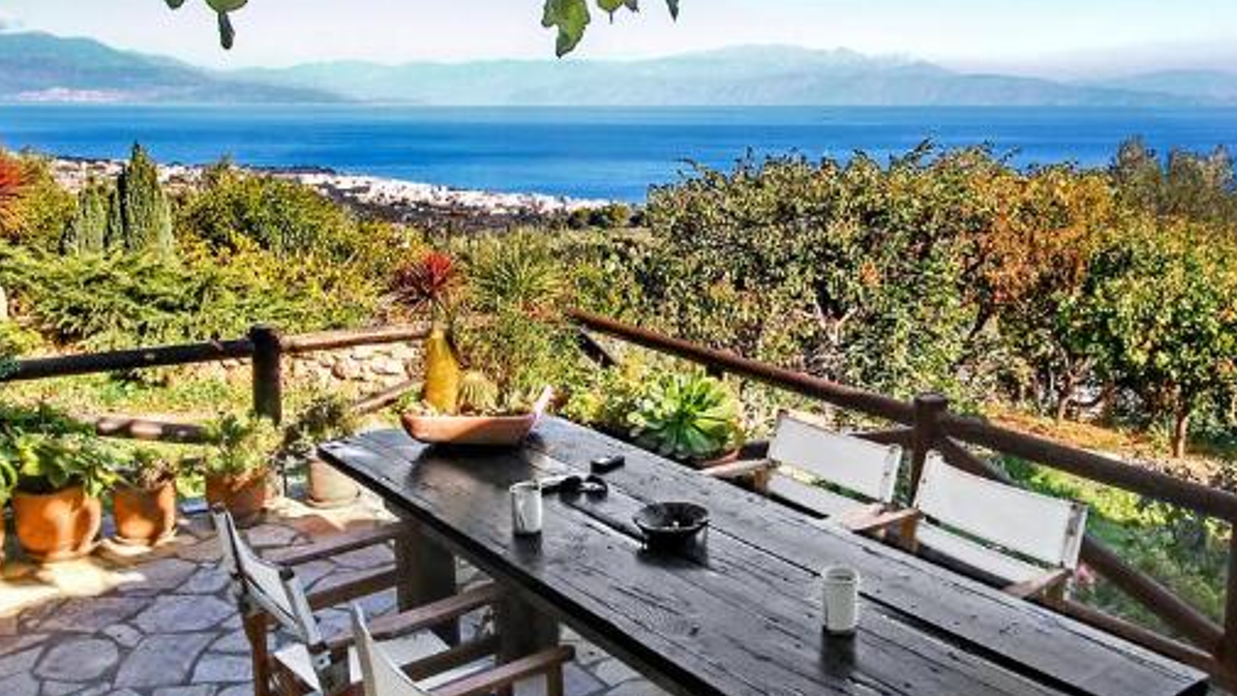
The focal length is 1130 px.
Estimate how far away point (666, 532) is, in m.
2.674
